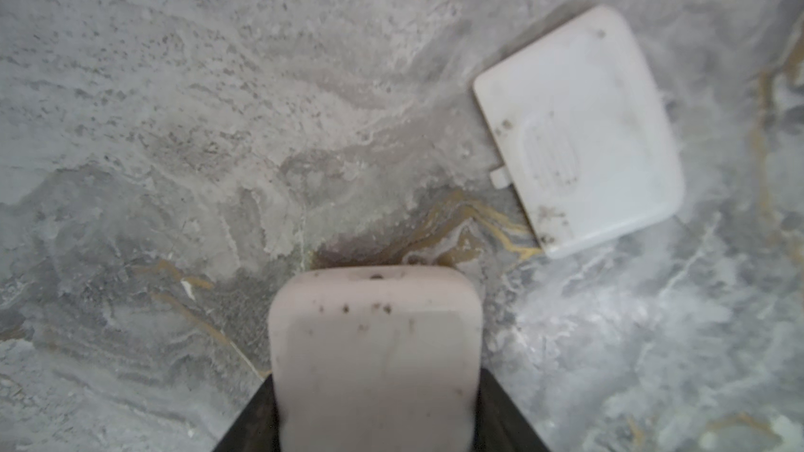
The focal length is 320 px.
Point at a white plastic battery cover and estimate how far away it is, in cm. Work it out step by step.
Location: (569, 99)
Opposite edges: (538, 39), (614, 238)
Apparent size = sqrt((614 - 538)^2 + (238 - 39)^2) = 213 px
Physical size ≈ 4.8 cm
Distance = focal length * physical size / apparent size = 320 * 4.8 / 213 = 7.2 cm
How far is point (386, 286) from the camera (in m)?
0.08
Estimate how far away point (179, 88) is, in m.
0.09
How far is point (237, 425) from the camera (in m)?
0.07
